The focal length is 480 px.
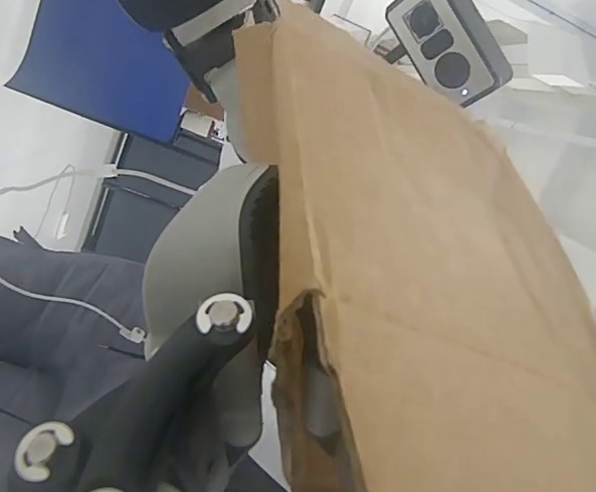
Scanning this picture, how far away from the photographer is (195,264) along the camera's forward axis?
0.105 m

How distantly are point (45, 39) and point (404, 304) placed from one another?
2.043ft

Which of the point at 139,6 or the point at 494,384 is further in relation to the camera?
the point at 139,6

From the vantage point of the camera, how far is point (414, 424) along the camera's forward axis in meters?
0.071

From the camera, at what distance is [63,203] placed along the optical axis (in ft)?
11.541

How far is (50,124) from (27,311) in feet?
7.591

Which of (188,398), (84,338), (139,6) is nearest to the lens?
(188,398)

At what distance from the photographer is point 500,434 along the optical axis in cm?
7.6

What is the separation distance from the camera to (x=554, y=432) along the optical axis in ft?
0.267

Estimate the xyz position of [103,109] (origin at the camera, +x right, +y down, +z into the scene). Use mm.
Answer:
(-254, -178, 608)

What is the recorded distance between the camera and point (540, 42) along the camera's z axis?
18.549 ft

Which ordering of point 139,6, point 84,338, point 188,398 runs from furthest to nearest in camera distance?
point 84,338 → point 139,6 → point 188,398

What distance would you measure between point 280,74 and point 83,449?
0.084 metres

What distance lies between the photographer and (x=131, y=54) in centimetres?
58.3

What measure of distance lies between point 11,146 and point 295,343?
270.2 centimetres

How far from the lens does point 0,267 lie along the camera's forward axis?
82.1 centimetres

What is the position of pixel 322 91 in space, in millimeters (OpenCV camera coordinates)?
(6, -36, 109)

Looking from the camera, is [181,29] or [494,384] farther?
[181,29]

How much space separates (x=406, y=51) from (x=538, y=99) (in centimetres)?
705.2

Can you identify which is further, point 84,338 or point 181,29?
point 84,338

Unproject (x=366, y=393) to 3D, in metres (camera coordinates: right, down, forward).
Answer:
(0.010, 0.021, 0.071)

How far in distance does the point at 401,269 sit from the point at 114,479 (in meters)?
0.056

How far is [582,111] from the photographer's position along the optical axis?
18.661ft
